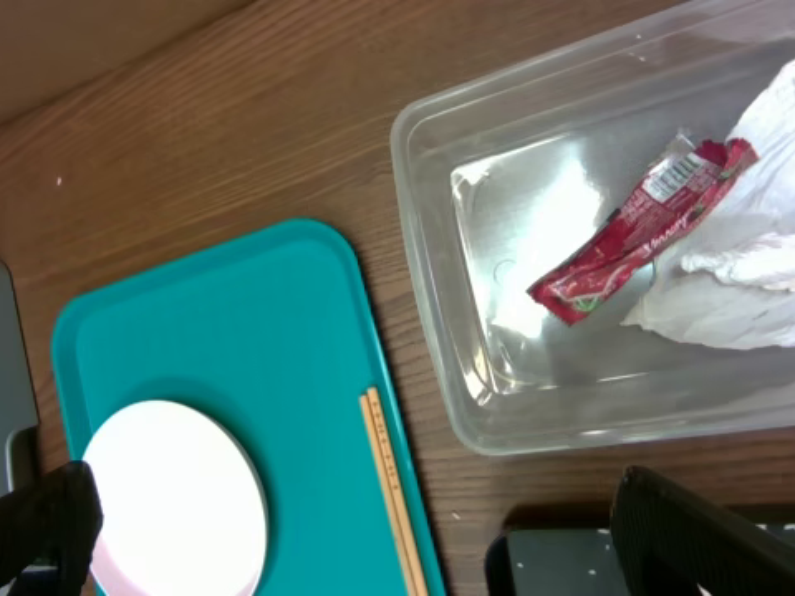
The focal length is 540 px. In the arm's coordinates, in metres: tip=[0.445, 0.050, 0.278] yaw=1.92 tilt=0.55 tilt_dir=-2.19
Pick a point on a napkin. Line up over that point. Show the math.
Napkin: pixel (787, 249)
Going straight down, the gripper lands at: (492, 354)
Gap right in the image ≈ 0.154 m
Gap up in the image ≈ 0.063 m
Image right, in the arm's axes = (cos(yaw), sin(yaw)) = (cos(1.92), sin(1.92)) = (-0.342, 0.940)
Image up, in the arm's axes = (-sin(yaw), cos(yaw)) = (-0.940, -0.342)
Move = gap right × image right + gap up × image up = 0.154 × (-0.342, 0.940) + 0.063 × (-0.940, -0.342) = (-0.112, 0.123) m
Goal = tip + move = (0.445, 0.050) + (-0.112, 0.123) = (0.333, 0.173) m
Distance to move = √((-0.112)² + 0.123²) = 0.166 m
Lined up before the move (within 0.02 m)? 0.166 ≥ 0.02, so no
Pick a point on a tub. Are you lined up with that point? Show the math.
Tub: pixel (433, 331)
Going straight down, the gripper lands at: (492, 354)
Gap right in the image ≈ -0.021 m
Gap up in the image ≈ 0.019 m
Image right, in the arm's axes = (cos(yaw), sin(yaw)) = (cos(1.92), sin(1.92)) = (-0.342, 0.940)
Image up, in the arm's axes = (-sin(yaw), cos(yaw)) = (-0.940, -0.342)
Move = gap right × image right + gap up × image up = -0.021 × (-0.342, 0.940) + 0.019 × (-0.940, -0.342) = (-0.011, -0.026) m
Goal = tip + move = (0.445, 0.050) + (-0.011, -0.026) = (0.434, 0.024) m
Distance to move = √((-0.011)² + (-0.026)²) = 0.028 m
Lined up (within 0.02 m)? 0.028 ≥ 0.02, so no
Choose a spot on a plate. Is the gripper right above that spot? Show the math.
Plate: pixel (174, 495)
Going straight down, the gripper lands at: (492, 354)
Gap right in the image ≈ -0.258 m
Gap up in the image ≈ -0.128 m
Image right, in the arm's axes = (cos(yaw), sin(yaw)) = (cos(1.92), sin(1.92)) = (-0.342, 0.940)
Image up, in the arm's axes = (-sin(yaw), cos(yaw)) = (-0.940, -0.342)
Move = gap right × image right + gap up × image up = -0.258 × (-0.342, 0.940) + (-0.128) × (-0.940, -0.342) = (0.209, -0.199) m
Goal = tip + move = (0.445, 0.050) + (0.209, -0.199) = (0.654, -0.149) m
Distance to move = √(0.209² + (-0.199)²) = 0.289 m
Lined up (within 0.02 m)? 0.289 ≥ 0.02, so no
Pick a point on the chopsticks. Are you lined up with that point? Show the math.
Chopsticks: pixel (388, 480)
Going straight down, the gripper lands at: (492, 354)
Gap right in the image ≈ -0.072 m
Gap up in the image ≈ -0.092 m
Image right, in the arm's axes = (cos(yaw), sin(yaw)) = (cos(1.92), sin(1.92)) = (-0.342, 0.940)
Image up, in the arm's axes = (-sin(yaw), cos(yaw)) = (-0.940, -0.342)
Move = gap right × image right + gap up × image up = -0.072 × (-0.342, 0.940) + (-0.092) × (-0.940, -0.342) = (0.111, -0.036) m
Goal = tip + move = (0.445, 0.050) + (0.111, -0.036) = (0.556, 0.014) m
Distance to move = √(0.111² + (-0.036)²) = 0.117 m
Lined up (within 0.02 m)? 0.117 ≥ 0.02, so no
